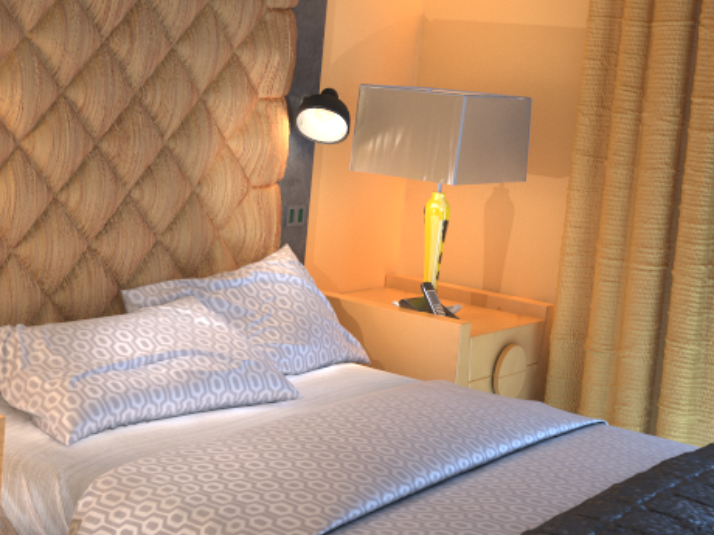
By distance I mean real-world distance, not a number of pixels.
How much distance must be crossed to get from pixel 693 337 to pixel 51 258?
6.96ft

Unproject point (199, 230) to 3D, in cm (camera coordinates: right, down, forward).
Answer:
(-49, -12, 428)

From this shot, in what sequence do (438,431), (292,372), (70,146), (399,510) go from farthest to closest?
(292,372)
(70,146)
(438,431)
(399,510)

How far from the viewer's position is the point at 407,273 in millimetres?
5445

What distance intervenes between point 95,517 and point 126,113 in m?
1.38

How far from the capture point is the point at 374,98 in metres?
4.65

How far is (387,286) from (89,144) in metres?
1.83

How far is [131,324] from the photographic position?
3.78 meters

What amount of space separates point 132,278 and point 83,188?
38 cm

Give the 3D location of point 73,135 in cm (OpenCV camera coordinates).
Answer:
(-79, -37, 376)

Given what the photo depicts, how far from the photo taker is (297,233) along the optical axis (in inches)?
188

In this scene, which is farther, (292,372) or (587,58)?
(587,58)

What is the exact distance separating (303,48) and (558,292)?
4.02 ft

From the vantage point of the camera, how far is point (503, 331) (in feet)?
15.7

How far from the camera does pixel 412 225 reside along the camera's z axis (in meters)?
5.42

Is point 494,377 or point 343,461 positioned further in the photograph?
point 494,377

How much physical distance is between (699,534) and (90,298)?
182 cm

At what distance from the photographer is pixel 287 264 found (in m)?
4.46

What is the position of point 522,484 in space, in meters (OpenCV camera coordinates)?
(0.38, 0.51, 3.29)

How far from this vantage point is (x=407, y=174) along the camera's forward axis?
4.58m

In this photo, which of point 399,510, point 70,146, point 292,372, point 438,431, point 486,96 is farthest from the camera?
point 486,96

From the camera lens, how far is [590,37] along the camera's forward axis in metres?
4.72
